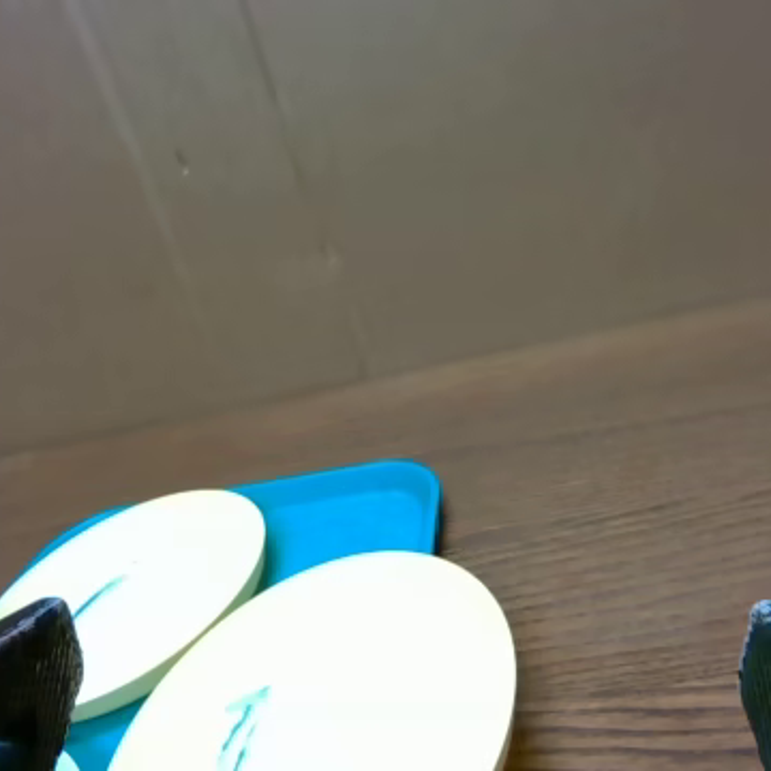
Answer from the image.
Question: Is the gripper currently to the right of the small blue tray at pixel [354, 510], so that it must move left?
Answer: Yes.

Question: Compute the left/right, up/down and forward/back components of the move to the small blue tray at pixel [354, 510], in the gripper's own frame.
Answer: 3.6 cm left, 19.4 cm down, 30.8 cm forward.

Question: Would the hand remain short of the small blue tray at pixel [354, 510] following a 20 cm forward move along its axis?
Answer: Yes.

